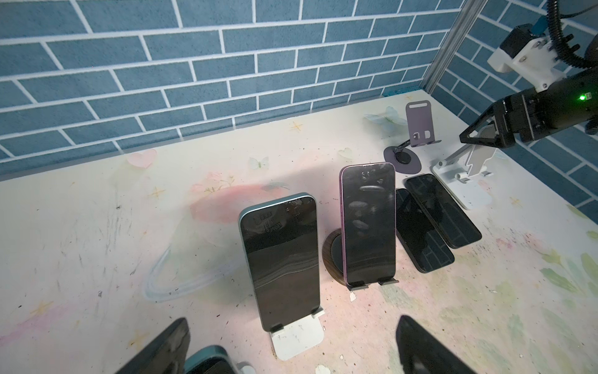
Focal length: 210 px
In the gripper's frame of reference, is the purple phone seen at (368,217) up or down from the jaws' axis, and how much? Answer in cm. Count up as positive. -5
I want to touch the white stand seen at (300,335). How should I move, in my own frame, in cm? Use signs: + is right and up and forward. [+1, -17, +10]
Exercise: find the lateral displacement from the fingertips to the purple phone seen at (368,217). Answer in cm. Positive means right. +9
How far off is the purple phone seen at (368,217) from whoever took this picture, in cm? 26
